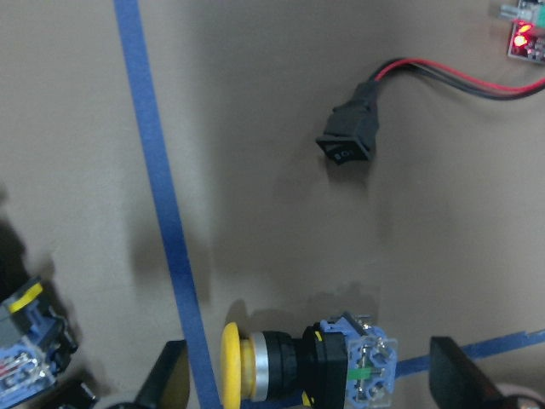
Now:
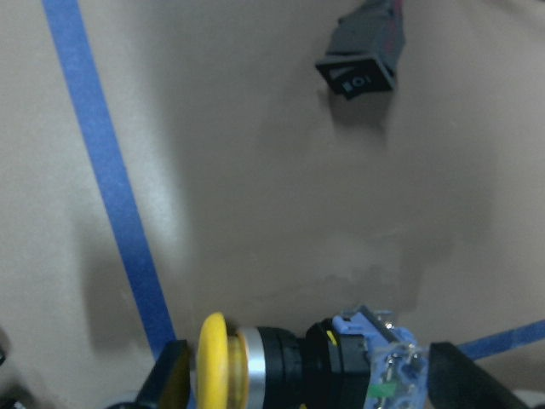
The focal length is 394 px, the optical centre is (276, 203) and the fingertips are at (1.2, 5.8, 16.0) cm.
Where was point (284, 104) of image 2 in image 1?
[293, 165]
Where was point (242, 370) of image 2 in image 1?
[251, 363]
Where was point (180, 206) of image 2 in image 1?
[215, 237]
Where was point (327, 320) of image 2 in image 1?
[316, 324]
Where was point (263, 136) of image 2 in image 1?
[275, 188]
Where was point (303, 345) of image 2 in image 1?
[298, 344]
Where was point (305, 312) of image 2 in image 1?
[302, 319]
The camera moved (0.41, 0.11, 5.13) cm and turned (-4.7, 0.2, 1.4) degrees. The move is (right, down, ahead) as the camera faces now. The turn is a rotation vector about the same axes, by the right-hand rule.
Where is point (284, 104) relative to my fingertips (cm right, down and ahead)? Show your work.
Match in image 1: (293, 165)
Lens distortion: small
With the camera's turn undone = (293, 165) rotated by (4.7, -0.2, -1.4) degrees = (290, 132)
Parallax in y = 132 − 104 = 28 px
Pixels from centre = 132 − 203 = -71 px
Depth = (focal length × move down − pixels from centre × move ahead) / parallax = (394 × 0.11 − (-71) × 5.13) / 28 = (43.34 − (-364.23)) / 28 = 407.57 / 28 = 14.6 cm
Right of the camera = (x − centre x) × depth / focal length = (284 − 276) × 14.6 / 394 = 0.3 cm
Down from the camera = (y − centre y) × depth / focal length = (104 − 203) × 14.6 / 394 = -3.7 cm
Offset = (right, down, depth) − fingertips = (0.3, -3.7, 14.6) − (1.2, 5.8, 16.0) = (-0.9, -9.5, -1.4) cm
Between the fingers? no
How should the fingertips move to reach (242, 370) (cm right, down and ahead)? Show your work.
Match in image 1: (251, 363)
Lens distortion: small
With the camera's turn undone = (251, 363) rotated by (4.7, -0.2, -1.4) degrees = (254, 327)
Parallax in y = 327 − 370 = -43 px
Pixels from centre = 327 − 203 = 124 px
Depth = (focal length × move down − pixels from centre × move ahead) / parallax = (394 × 0.11 − 124 × 5.13) / (-43) = (43.34 − 636.12) / (-43) = -592.78 / (-43) = 13.8 cm
Right of the camera = (x − centre x) × depth / focal length = (242 − 276) × 13.8 / 394 = -1.2 cm
Down from the camera = (y − centre y) × depth / focal length = (370 − 203) × 13.8 / 394 = 5.8 cm
Offset = (right, down, depth) − fingertips = (-1.2, 5.8, 13.8) − (1.2, 5.8, 16.0) = (-2.4, 0.0, -2.2) cm
Between the fingers? maybe
